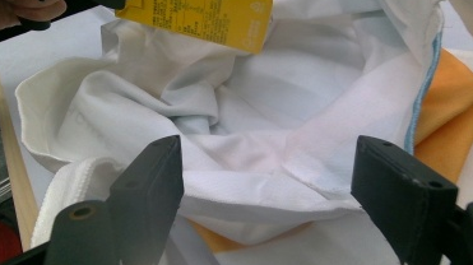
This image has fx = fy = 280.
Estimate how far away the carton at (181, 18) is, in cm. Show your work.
Physical span ≈ 10.1 cm
Edge pixels: (123, 18), (268, 18)
Span in the image = 268 - 123 = 145 px
Depth = focal length × physical span / span in the image = 280 × 10.1 / 145 = 19.5 cm
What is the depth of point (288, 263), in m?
0.149
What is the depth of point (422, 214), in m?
0.062
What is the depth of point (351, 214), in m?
0.156
